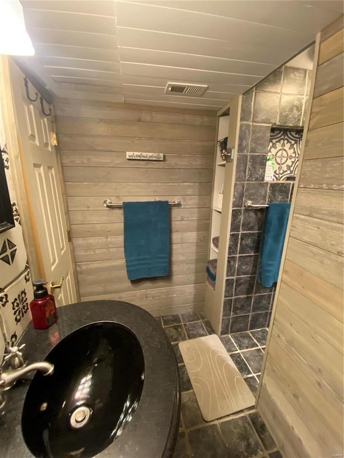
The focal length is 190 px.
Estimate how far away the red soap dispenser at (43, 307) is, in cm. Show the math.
Opposite edges: (37, 280), (46, 328)
Actual span ~ 20.8 cm
Span in the image = sqrt((46 - 37)**2 + (328 - 280)**2) = 49 px
Distance from the camera = focal length * actual span / span in the image = 190 * 20.8 / 49 = 80.7 cm
